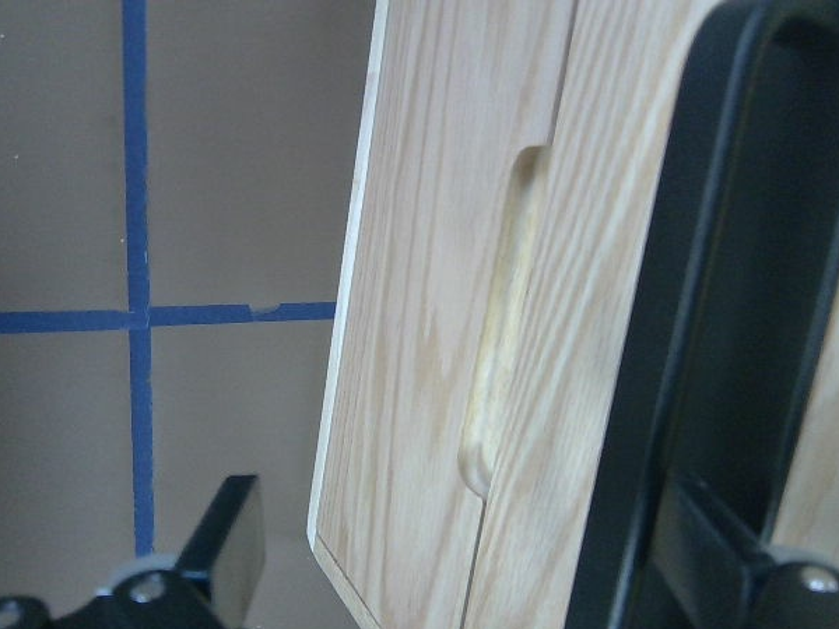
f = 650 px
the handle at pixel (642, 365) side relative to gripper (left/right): right
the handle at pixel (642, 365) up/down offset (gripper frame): up by 4 cm
